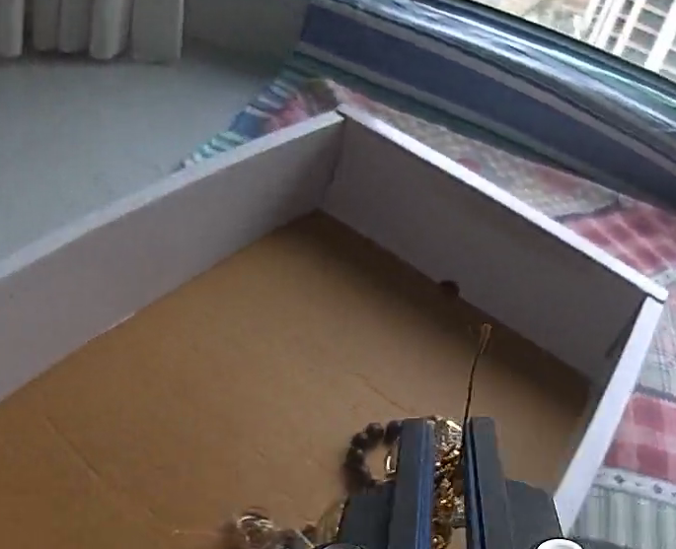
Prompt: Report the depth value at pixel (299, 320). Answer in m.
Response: Looks like 0.428 metres.

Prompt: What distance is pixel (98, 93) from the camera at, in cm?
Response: Roughly 63.5 centimetres from the viewpoint.

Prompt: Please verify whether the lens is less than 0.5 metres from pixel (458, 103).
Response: no

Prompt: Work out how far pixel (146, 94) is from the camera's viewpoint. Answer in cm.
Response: It's about 65.0 centimetres away.

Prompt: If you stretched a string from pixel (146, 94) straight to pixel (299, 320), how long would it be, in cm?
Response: It's about 37.7 centimetres.

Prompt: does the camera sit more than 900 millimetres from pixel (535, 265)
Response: no

